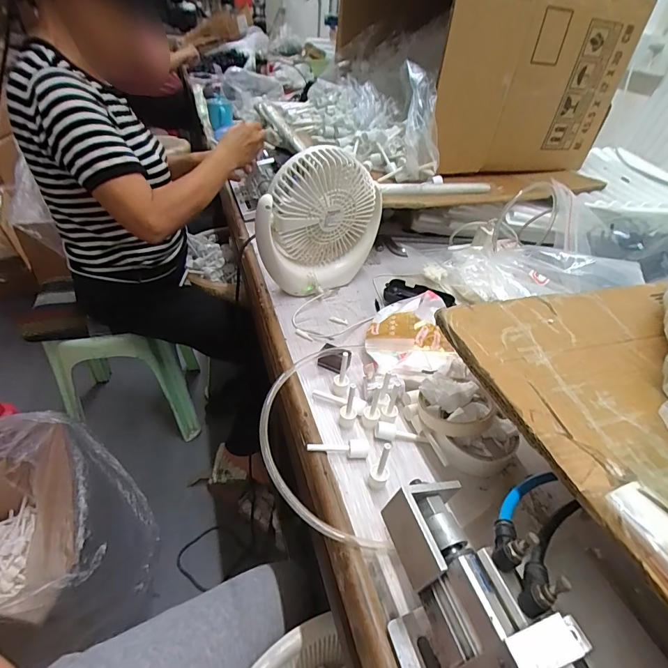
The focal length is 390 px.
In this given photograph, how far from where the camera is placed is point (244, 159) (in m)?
0.791

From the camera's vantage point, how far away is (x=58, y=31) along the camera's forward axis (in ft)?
2.242

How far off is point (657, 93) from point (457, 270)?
1057mm

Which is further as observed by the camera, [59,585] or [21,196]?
[21,196]

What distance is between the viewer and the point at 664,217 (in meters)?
0.753

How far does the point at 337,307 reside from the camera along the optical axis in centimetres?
63.1

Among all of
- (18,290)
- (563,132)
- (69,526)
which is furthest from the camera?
(18,290)

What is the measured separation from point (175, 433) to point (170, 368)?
0.341m

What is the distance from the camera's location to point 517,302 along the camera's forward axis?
417mm

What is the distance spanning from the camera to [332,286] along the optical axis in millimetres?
657

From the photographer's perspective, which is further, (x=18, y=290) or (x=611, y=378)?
(x=18, y=290)

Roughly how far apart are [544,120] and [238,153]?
631mm

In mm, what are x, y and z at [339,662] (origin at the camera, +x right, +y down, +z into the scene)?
(7, 408, 485)

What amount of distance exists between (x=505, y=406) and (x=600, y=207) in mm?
648

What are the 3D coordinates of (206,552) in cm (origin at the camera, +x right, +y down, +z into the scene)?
(-33.3, 56.9, 101.7)

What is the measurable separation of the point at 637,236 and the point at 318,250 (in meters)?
0.624

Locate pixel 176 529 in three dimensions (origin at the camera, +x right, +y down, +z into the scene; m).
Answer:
(-0.420, 0.521, 1.040)

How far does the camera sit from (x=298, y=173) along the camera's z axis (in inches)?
20.63

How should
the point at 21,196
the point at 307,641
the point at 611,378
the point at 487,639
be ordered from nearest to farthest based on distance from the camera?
the point at 487,639
the point at 611,378
the point at 307,641
the point at 21,196

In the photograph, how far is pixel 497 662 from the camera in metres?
0.223

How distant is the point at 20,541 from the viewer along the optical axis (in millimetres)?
786

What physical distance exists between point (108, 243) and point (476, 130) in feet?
2.496

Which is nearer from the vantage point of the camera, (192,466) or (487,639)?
(487,639)
